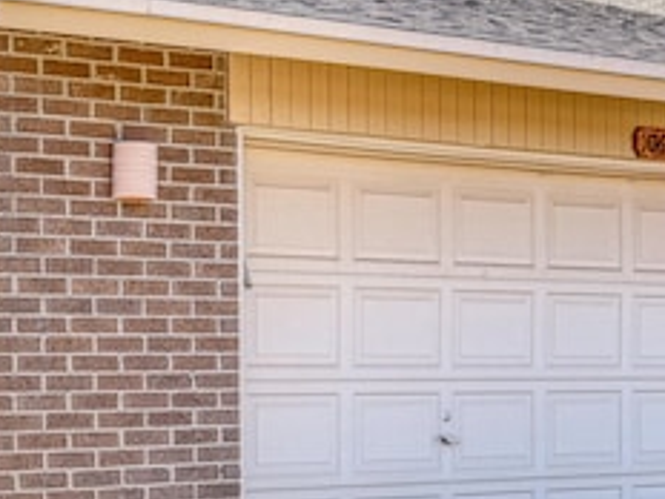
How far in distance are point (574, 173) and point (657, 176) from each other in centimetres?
58

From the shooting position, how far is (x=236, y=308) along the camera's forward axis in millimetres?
6549

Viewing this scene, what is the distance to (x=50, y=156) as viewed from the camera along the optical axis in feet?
19.8

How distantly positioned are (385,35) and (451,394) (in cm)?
216

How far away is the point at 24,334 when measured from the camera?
591 cm

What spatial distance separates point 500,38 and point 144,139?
73.7 inches

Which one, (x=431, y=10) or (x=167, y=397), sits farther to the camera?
(x=431, y=10)

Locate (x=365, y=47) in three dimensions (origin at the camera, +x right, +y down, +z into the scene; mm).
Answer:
(132, -885, 6336)

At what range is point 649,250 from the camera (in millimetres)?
8399

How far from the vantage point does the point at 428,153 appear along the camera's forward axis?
7.40 meters

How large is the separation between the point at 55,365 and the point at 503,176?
2.96 m

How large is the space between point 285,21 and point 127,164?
3.00ft

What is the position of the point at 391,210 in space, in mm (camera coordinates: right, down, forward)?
(294, -195, 7400)

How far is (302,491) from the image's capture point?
7001 millimetres

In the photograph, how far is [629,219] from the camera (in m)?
8.33

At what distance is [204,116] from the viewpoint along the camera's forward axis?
6.47 metres

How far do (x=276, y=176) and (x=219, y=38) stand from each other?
1150mm

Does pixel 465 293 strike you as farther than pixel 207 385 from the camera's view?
Yes

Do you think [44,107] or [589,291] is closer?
[44,107]

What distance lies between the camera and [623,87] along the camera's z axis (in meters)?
7.30

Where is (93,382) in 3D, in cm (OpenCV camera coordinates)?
(-106, 59, 608)
